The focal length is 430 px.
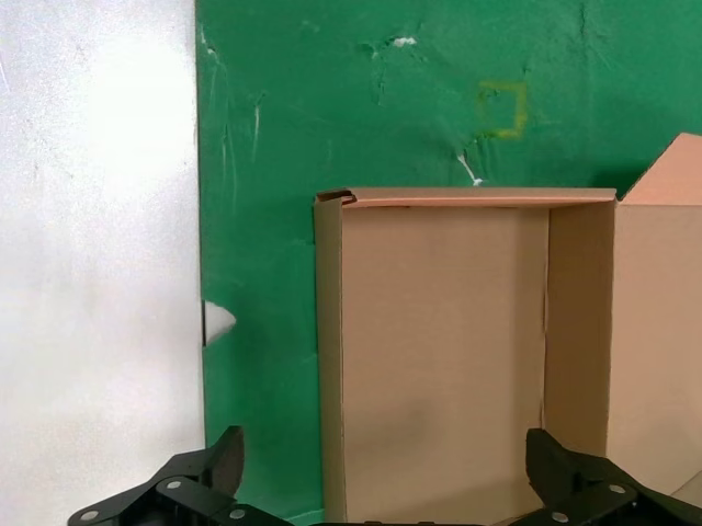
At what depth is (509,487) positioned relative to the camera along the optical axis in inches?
12.55

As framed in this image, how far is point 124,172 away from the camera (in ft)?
0.706

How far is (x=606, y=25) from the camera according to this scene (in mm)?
309

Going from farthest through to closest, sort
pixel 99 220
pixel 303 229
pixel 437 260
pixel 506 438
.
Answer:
pixel 506 438
pixel 437 260
pixel 303 229
pixel 99 220

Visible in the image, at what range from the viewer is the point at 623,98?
320 millimetres

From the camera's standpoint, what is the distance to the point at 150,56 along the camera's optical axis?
8.44 inches

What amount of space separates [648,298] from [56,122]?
0.359 meters

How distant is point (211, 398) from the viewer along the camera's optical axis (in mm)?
239

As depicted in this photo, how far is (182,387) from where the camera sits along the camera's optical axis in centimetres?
23.4

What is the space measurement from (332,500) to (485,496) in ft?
0.409

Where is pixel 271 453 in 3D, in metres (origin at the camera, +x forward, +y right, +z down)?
(0.253, -0.048, 0.111)

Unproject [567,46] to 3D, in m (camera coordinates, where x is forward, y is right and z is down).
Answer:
(0.299, 0.151, -0.154)

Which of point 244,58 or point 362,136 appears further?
point 362,136

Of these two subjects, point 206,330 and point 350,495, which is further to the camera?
point 350,495

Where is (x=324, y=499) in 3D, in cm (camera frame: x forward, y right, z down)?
(26.9, -1.8, 14.7)

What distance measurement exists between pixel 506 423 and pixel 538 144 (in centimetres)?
20.1

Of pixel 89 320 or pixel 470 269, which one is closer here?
pixel 89 320

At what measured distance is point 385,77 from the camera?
256 mm

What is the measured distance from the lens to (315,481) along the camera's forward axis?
0.265 meters

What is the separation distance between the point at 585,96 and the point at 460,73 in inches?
4.16

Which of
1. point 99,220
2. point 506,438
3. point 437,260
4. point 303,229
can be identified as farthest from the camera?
point 506,438

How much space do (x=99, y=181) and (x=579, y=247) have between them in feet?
0.950

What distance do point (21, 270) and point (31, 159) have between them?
5.3cm
